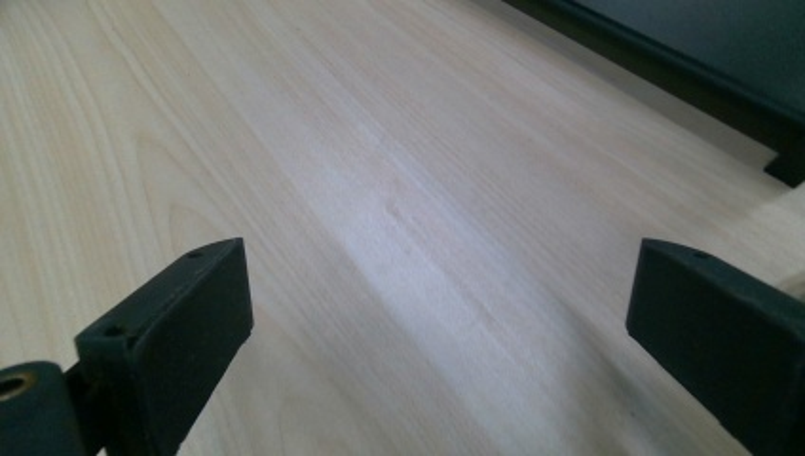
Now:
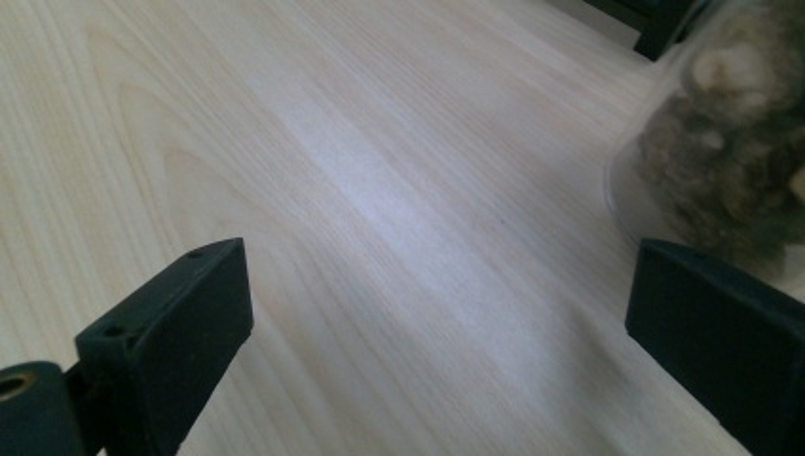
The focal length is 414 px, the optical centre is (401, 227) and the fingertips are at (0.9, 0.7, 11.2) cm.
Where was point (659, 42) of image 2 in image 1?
[804, 168]
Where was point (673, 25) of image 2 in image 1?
out of view
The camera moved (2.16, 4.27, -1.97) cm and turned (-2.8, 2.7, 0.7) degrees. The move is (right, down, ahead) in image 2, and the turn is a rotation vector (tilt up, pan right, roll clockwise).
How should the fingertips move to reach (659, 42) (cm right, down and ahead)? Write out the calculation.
Match in image 1: (804, 168)
Lens distortion: small
With the camera's turn undone = (804, 168) rotated by (2.8, -2.7, -0.7) degrees = (770, 146)
Disparity in x = 770 - 659 = 111 px
Pixels from centre = 770 - 401 = 369 px
Depth = (focal length · move right - pixels from centre · move ahead) / disparity = (414 · 2.16 - 369 · (-1.97)) / 111 = (894.24 - (-726.93)) / 111 = 1621.17 / 111 = 14.6 cm
Right of the camera = (x - centre x) · depth / focal length = (659 - 401) · 14.6 / 414 = 9.1 cm
Down from the camera = (y - centre y) · depth / focal length = (42 - 227) · 14.6 / 414 = -6.5 cm
Offset = (right, down, depth) - fingertips = (9.1, -6.5, 14.6) - (0.9, 0.7, 11.2) = (8.2, -7.2, 3.4) cm
Would the fingertips close on that exact spot? no
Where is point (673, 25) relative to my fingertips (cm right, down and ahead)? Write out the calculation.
Match in image 1: out of view, so can't triangulate
Estimated depth ≈ 14.6 cm
Right of the camera = (x - centre x) · depth / focal length = (673 - 401) · 14.6 / 414 = 9.6 cm
Down from the camera = (y - centre y) · depth / focal length = (25 - 227) · 14.6 / 414 = -7.1 cm
Offset = (right, down, depth) - fingertips = (9.6, -7.1, 14.6) - (0.9, 0.7, 11.2) = (8.7, -7.8, 3.4) cm
Would the fingertips close on that exact spot? no
